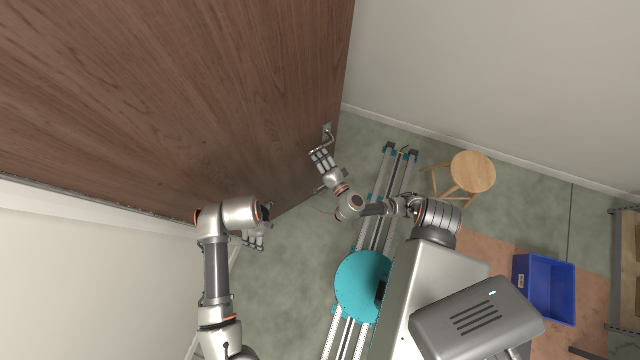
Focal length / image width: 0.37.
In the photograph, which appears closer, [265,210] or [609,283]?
[265,210]

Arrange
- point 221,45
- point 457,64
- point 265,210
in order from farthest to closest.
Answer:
point 457,64 > point 265,210 > point 221,45

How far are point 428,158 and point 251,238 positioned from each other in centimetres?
182.9

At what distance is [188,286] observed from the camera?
4.407ft

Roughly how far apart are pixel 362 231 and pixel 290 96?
1.398 m

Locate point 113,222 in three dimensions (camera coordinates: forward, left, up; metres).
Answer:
(0.727, 0.592, -0.122)

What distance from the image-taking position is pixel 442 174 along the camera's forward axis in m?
2.101

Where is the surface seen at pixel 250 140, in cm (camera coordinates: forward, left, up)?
(83.4, 22.9, 13.0)

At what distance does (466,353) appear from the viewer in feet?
1.194

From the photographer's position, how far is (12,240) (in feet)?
1.704

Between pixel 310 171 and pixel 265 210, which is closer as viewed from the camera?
pixel 265 210

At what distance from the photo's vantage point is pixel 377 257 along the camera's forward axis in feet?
5.467

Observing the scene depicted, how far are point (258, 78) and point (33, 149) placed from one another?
44.8 cm

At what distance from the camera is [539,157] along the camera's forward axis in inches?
76.99

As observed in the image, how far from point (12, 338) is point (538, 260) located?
104.31 inches

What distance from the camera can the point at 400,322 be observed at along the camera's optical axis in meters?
0.566

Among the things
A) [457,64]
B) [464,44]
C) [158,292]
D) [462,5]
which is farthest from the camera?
[457,64]

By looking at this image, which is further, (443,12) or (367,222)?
(367,222)

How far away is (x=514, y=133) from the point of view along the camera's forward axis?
181.4 centimetres

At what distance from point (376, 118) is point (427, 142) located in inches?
19.07

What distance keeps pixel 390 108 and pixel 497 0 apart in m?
0.980

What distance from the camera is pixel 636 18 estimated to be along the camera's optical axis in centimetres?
100.2

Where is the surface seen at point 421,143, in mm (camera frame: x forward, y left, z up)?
(2184, -874, 314)
